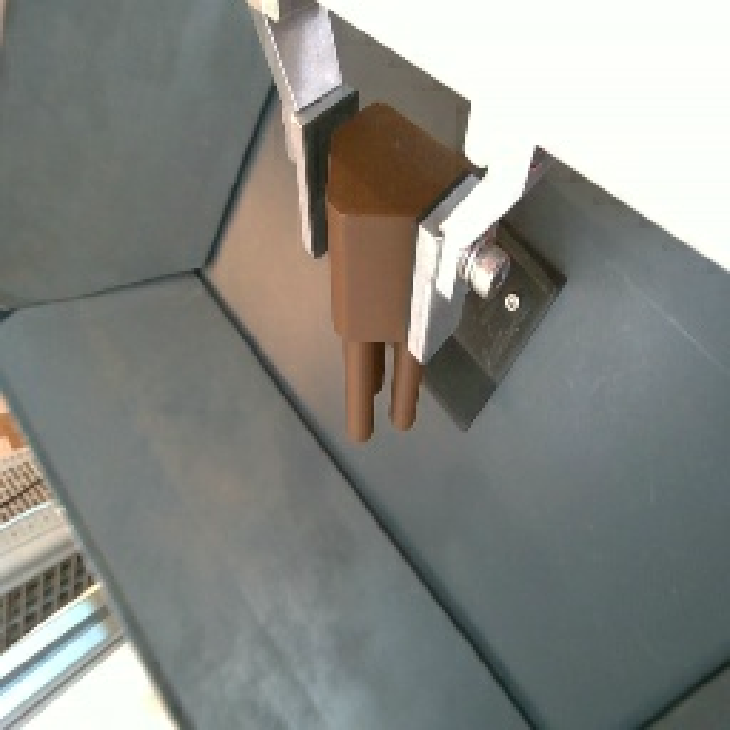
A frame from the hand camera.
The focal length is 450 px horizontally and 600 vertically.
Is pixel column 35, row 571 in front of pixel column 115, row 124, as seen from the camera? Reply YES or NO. NO
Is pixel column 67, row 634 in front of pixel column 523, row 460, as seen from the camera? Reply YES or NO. NO
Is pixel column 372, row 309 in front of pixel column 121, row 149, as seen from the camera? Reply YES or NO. YES
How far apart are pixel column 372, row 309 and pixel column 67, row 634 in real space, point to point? 44 centimetres
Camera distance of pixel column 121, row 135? 41 centimetres
